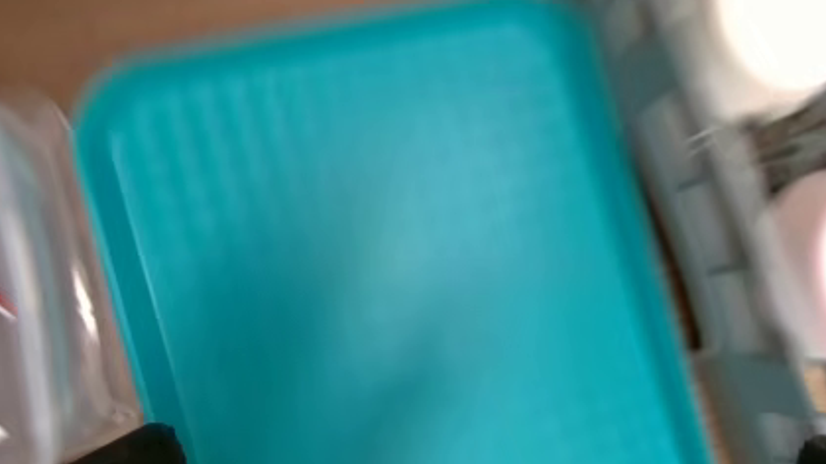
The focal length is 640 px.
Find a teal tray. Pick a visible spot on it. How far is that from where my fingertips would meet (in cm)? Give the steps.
Where the fingertips would meet: pixel (485, 460), depth ≈ 9.5 cm
Teal tray: pixel (374, 232), depth ≈ 37.6 cm
Ahead = object depth - fingertip depth = 37.6 - 9.5 = 28.1 cm
Right of the fingertips ≈ -6.8 cm
Down from the fingertips ≈ -3.5 cm
Straight-line distance = √(ahead² + right² + down²) = √(28.1² + (-6.8)² + (-3.5)²) = 29.1 cm
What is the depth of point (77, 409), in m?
0.33
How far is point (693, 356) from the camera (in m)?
0.41
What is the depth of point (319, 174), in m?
0.37
